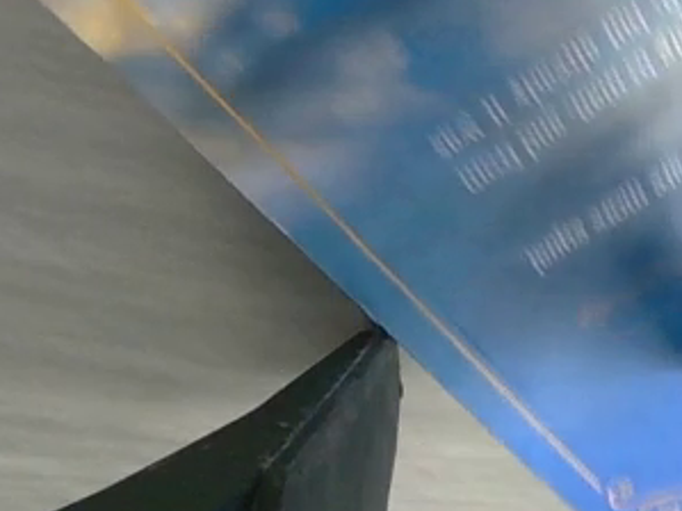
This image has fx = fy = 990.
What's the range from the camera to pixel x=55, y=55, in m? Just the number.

0.124

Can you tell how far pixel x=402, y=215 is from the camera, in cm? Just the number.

13.0

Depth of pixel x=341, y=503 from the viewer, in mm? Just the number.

112

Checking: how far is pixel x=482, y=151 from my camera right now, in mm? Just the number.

126

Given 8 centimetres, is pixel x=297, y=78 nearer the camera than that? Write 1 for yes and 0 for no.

0

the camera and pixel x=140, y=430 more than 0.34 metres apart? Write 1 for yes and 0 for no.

0

